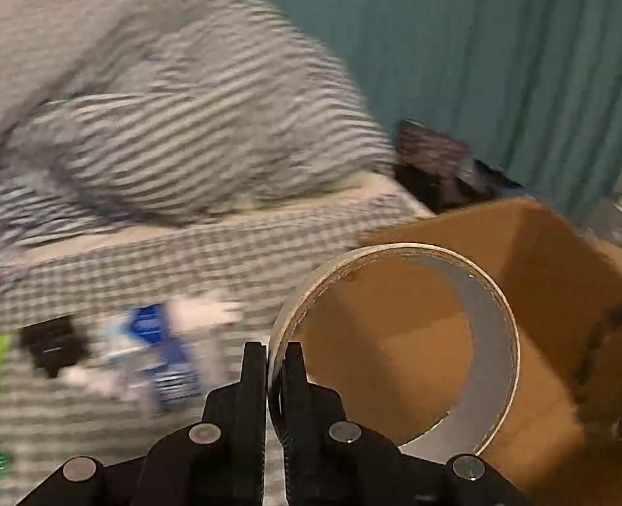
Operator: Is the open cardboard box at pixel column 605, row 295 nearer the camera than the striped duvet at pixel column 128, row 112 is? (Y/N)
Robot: Y
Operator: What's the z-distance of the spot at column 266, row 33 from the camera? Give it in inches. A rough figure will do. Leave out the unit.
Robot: 21
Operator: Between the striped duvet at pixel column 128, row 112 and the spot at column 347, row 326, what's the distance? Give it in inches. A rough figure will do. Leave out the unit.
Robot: 14
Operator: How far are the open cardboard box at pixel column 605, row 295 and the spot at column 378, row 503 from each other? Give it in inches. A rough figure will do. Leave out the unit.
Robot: 15
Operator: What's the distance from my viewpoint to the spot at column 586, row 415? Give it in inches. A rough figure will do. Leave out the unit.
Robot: 13
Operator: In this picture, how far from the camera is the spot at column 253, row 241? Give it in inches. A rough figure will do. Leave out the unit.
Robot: 21
